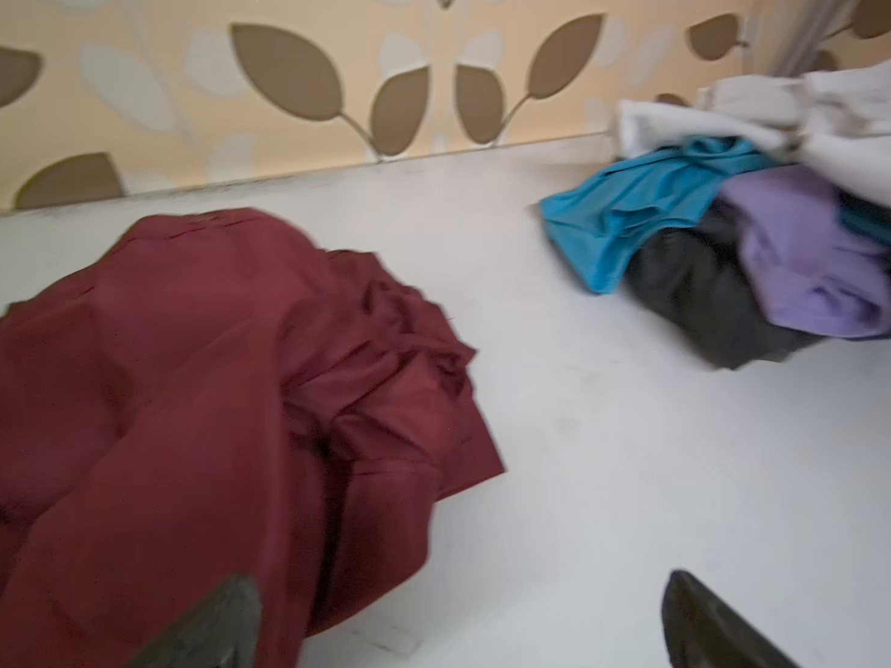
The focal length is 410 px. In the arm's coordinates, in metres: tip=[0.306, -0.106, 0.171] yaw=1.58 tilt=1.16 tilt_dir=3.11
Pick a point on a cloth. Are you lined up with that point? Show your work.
Cloth: at (651, 193)
Spot straight below the gripper: (429, 667)
Error right in the image ≈ 0.178 m
Error up in the image ≈ 0.311 m
Image right, in the arm's axes = (cos(yaw), sin(yaw)) = (cos(1.58), sin(1.58)) = (-0.009, 1.000)
Image up, in the arm's axes = (-sin(yaw), cos(yaw)) = (-1.000, -0.009)
Move = error right × image right + error up × image up = 0.178 × (-0.009, 1.000) + 0.311 × (-1.000, -0.009) = (-0.313, 0.175) m
New position = tip + move = (0.306, -0.106) + (-0.313, 0.175) = (-0.007, 0.069) m
Distance to move = √((-0.313)² + 0.175²) = 0.359 m
Lined up (within 0.02 m)? 0.359 ≥ 0.02, so no
